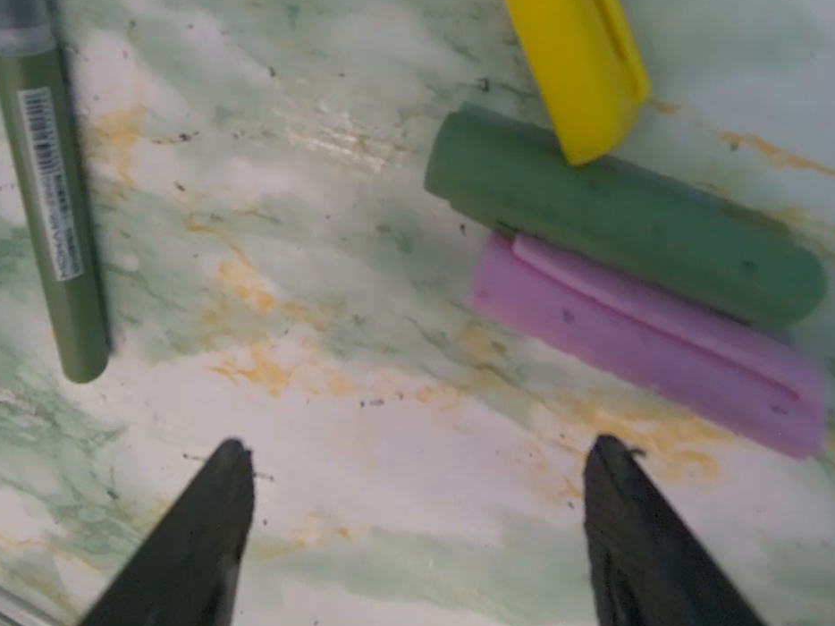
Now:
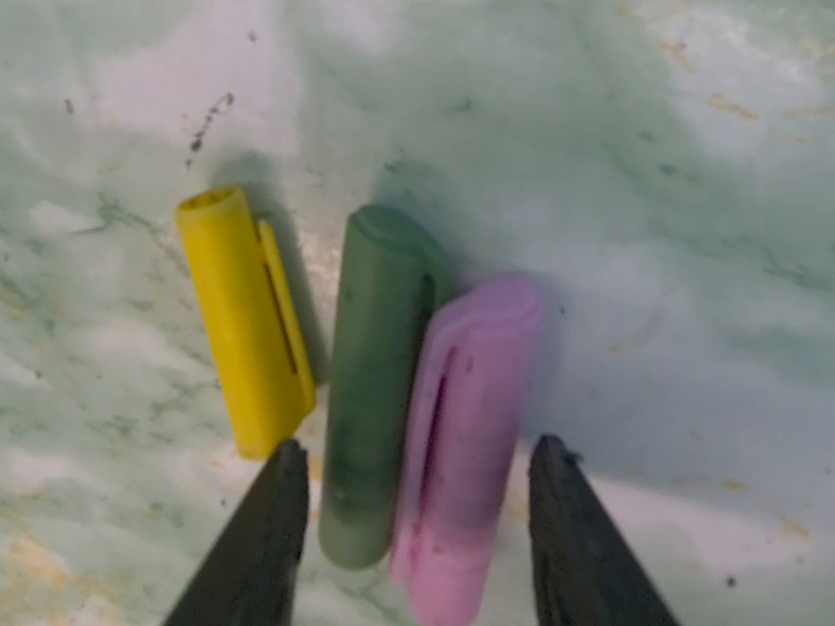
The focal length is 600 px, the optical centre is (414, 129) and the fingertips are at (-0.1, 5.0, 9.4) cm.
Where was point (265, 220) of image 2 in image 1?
out of view
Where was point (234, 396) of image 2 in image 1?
[557, 77]
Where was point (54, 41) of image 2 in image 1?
out of view
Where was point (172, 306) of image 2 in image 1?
out of view
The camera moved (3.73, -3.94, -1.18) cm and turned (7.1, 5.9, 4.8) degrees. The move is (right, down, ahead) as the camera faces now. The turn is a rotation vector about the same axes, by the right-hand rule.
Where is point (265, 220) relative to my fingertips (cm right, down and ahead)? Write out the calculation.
Same point in image 1: out of view, so can't triangulate
Depth by eye ≈ 10.0 cm
Right of the camera = (x − centre x) × depth / focal length = (265 − 414) × 10.0 / 600 = -2.5 cm
Down from the camera = (y − centre y) × depth / focal length = (220 − 129) × 10.0 / 600 = 1.5 cm
Offset = (right, down, depth) − fingertips = (-2.5, 1.5, 10.0) − (-0.1, 5.0, 9.4) = (-2.4, -3.5, 0.6) cm
Would closing now pinch that exact spot? no
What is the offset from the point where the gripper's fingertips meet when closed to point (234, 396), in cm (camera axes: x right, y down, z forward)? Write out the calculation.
Same point in image 1: (557, 77)
Lens distortion: small
Corrected for the turn = (557, 77) rotated by (-7.1, -5.9, -4.8) degrees = (491, 143)
Disparity in x = 491 − 234 = 257 px
Pixels from centre = 491 − 414 = 77 px
Depth = (focal length × move right − pixels from centre × move ahead) / disparity = (600 × 3.73 − 77 × (-1.18)) / 257 = (2238 − (-90.86)) / 257 = 2328.86 / 257 = 9.1 cm
Right of the camera ≈ -2.7 cm
Down from the camera ≈ 3.8 cm
Offset = (right, down, depth) − fingertips = (-2.7, 3.8, 9.1) − (-0.1, 5.0, 9.4) = (-2.6, -1.2, -0.3) cm
Would closing now pinch that exact spot? maybe
